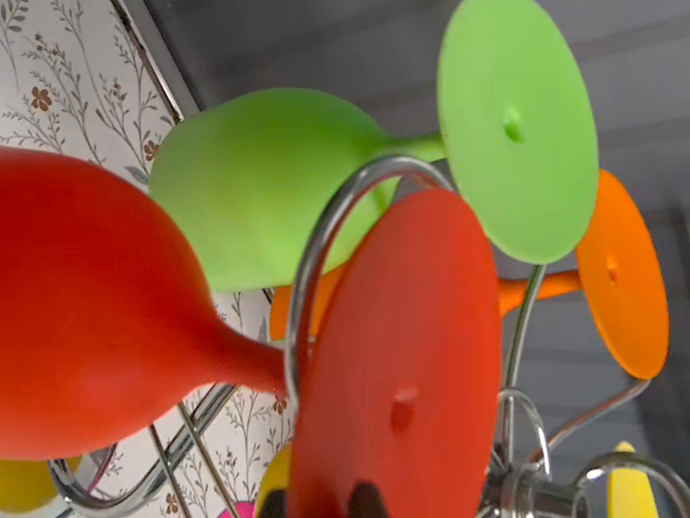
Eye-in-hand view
Pixel (392, 69) — depth? Approx. 435 mm
how far away is pixel (89, 155) from pixel (322, 53) Approx. 182 mm
Depth to pixel (322, 53), please. Approx. 455 mm
whether pixel (543, 23) is farther from the viewer than pixel (239, 514)
Answer yes or no. No
Depth-wise, which is further back, pixel (548, 94) or pixel (89, 155)? Pixel (89, 155)
How far is pixel (543, 23) to pixel (392, 69)? Approx. 252 mm
